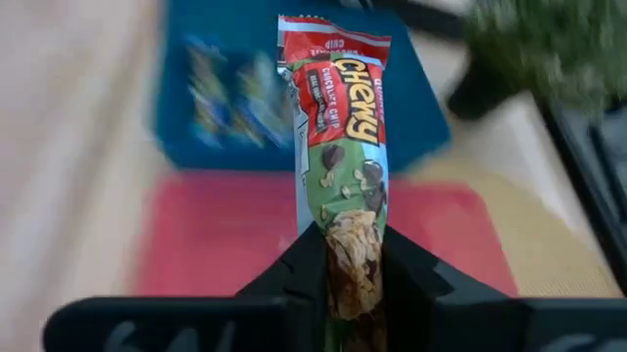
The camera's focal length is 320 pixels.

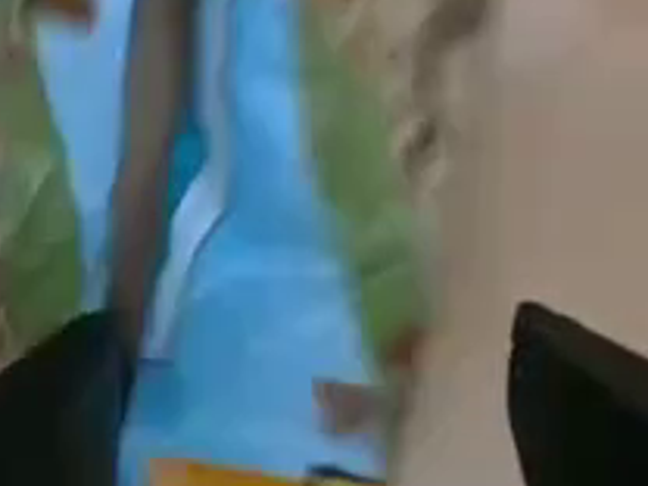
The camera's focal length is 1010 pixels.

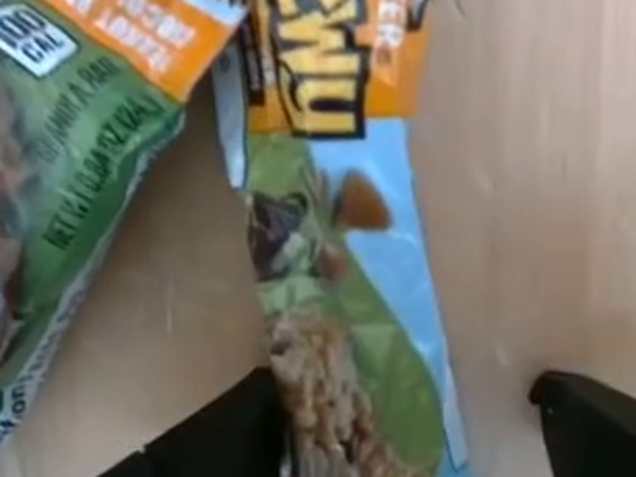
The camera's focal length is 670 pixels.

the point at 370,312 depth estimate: 91 mm
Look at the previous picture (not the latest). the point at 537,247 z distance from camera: 133 mm
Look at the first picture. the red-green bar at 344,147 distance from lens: 94 mm
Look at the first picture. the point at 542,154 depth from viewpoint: 438 mm
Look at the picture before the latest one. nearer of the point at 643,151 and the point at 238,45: The point at 238,45
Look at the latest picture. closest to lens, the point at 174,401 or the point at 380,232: The point at 380,232
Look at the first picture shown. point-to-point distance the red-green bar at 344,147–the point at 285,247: 194 mm
